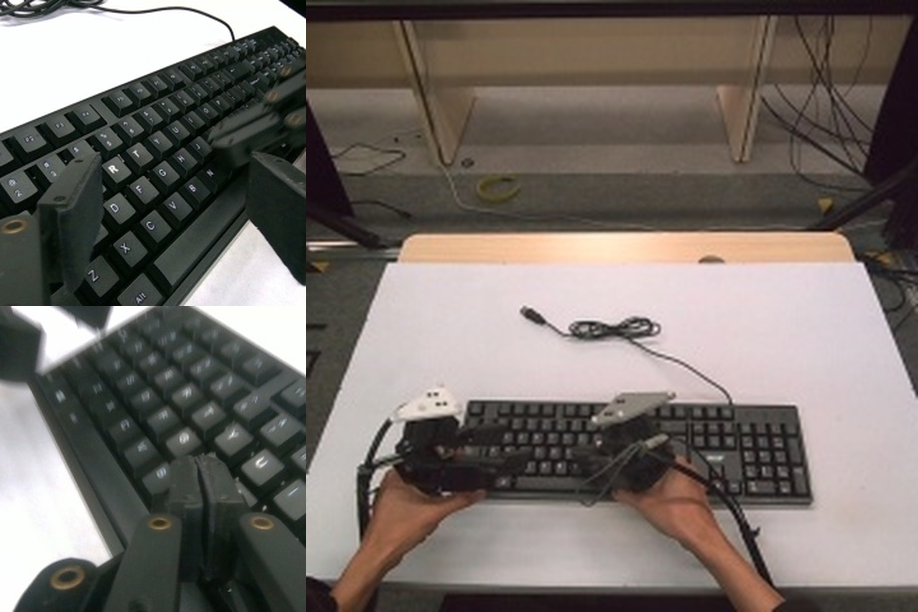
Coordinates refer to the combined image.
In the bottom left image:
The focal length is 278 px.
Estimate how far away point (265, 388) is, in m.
0.145
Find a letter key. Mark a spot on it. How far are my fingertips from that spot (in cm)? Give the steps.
Where the fingertips would meet: pixel (192, 475), depth ≈ 11.2 cm
Letter key: pixel (181, 443), depth ≈ 13.4 cm
Forward = object depth − fingertip depth = 13.4 − 11.2 = 2.2 cm
Right of the fingertips ≈ -0.3 cm
Down from the fingertips ≈ -1.4 cm
Straight-line distance = √(forward² + right² + down²) = √(2.2² + (-0.3)² + (-1.4)²) = 2.6 cm
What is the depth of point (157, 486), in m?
0.123
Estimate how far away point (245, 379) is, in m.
0.151
